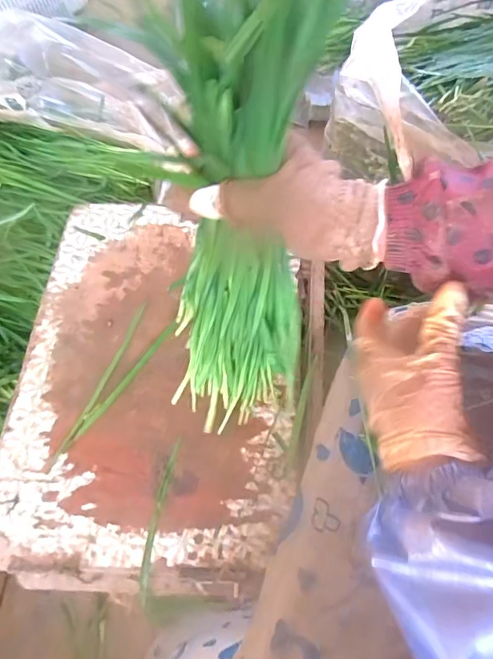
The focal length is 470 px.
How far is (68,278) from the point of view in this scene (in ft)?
2.007

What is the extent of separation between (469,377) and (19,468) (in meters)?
0.449

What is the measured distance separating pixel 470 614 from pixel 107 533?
37.4 centimetres

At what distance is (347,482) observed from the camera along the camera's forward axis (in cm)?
39.5

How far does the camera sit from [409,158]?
52.0 cm

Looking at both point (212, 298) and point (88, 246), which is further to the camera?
point (88, 246)

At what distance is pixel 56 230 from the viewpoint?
817 mm

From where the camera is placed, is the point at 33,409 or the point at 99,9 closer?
the point at 33,409

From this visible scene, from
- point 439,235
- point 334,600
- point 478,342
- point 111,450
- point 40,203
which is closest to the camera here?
point 439,235

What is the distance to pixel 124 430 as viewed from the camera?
0.541 metres

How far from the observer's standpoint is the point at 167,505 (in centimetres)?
51.1

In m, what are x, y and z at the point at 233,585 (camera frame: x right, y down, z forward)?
(-0.007, 0.239, 0.486)

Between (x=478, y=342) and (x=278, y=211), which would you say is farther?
(x=478, y=342)

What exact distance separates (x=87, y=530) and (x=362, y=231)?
1.307 feet

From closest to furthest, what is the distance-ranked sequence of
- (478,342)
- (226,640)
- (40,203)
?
(478,342) < (226,640) < (40,203)

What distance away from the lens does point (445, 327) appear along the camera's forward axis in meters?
0.283

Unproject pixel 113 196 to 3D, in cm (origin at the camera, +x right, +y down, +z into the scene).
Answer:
(-23.7, -24.8, 87.6)

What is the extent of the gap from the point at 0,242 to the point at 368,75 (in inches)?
24.42

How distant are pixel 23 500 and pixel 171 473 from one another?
0.142m

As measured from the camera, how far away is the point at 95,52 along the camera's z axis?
1.041m

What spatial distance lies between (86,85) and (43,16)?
24.4 cm

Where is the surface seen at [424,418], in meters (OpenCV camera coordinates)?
(0.101, 0.049, 0.260)

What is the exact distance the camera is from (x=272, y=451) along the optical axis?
514 mm
